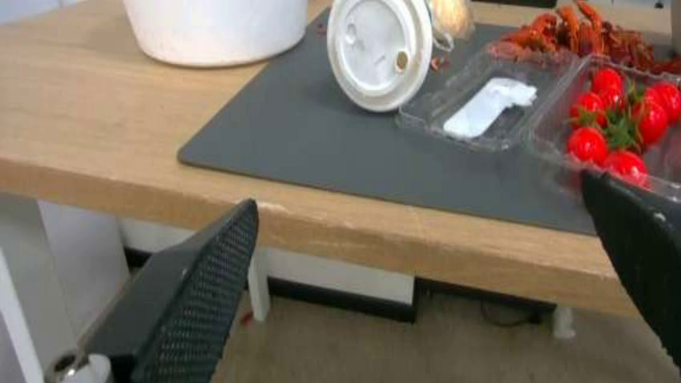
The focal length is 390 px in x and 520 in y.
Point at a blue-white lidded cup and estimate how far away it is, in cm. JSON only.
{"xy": [379, 38], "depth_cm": 31.7}
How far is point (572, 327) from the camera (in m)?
1.226
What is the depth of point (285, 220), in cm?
24.3
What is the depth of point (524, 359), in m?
1.132
